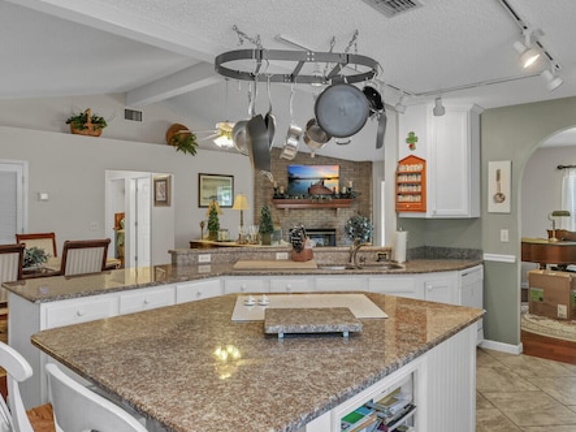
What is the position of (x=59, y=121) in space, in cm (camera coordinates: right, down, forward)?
(-320, -132, 623)

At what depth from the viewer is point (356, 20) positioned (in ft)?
7.57

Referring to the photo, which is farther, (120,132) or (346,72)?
(120,132)

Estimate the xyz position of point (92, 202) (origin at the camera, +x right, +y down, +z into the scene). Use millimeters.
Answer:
(-2794, -202, 6440)

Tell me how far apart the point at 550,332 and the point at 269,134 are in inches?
167

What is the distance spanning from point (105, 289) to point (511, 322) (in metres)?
3.59

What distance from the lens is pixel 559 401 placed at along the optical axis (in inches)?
126

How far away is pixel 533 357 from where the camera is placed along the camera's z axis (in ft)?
13.5

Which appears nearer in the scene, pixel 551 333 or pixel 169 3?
pixel 169 3

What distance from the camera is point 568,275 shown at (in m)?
5.36

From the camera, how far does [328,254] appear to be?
4073mm

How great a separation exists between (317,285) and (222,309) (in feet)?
4.83

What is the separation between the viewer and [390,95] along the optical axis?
4.00m

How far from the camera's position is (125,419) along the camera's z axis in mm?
888

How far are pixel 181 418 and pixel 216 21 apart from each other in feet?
6.48

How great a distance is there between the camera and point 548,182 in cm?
719

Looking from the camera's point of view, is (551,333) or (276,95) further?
(276,95)

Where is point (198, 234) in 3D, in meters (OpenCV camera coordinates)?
(-1.56, 0.32, 7.82)

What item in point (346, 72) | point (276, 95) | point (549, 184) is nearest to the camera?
point (346, 72)

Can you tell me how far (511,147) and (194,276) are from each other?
314 cm

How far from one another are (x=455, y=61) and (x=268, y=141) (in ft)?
5.50

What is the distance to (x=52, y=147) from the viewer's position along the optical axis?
6.02 metres

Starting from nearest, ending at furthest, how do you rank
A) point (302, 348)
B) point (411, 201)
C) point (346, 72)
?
point (302, 348) < point (346, 72) < point (411, 201)
